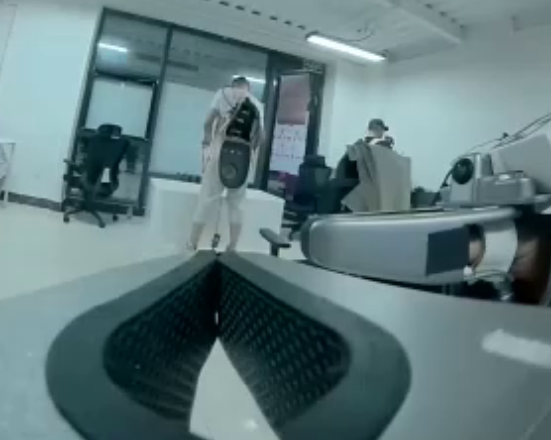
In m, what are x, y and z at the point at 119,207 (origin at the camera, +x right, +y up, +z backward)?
(-1.774, 0.063, -3.238)

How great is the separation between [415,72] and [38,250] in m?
4.634

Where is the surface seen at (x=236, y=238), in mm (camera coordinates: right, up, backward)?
(-357, -184, -2913)

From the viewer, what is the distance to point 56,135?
2602 mm

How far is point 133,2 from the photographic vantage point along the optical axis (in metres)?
2.529

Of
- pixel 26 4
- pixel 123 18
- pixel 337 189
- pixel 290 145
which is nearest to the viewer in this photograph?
pixel 337 189

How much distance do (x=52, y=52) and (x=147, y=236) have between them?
2.302 meters

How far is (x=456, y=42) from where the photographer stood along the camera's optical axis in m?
2.997

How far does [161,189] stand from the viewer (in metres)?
2.707

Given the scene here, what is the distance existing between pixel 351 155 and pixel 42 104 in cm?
315.8

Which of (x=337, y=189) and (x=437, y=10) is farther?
(x=437, y=10)

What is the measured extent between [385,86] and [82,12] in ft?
13.814

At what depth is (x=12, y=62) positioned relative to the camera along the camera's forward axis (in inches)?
83.21

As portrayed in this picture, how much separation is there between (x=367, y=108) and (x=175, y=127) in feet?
9.396

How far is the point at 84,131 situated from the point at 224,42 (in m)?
2.208

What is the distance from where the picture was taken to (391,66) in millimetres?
3941

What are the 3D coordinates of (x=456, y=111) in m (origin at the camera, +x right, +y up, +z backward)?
(2.175, 1.095, -3.230)

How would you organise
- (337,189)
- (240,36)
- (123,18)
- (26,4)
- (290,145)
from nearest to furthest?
(337,189) < (26,4) < (123,18) < (240,36) < (290,145)

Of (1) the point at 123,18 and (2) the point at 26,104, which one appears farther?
(1) the point at 123,18

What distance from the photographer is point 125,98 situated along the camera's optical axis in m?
3.077

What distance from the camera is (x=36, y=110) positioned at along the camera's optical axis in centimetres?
241.2

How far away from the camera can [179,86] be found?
10.972 ft

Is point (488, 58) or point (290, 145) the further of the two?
point (290, 145)
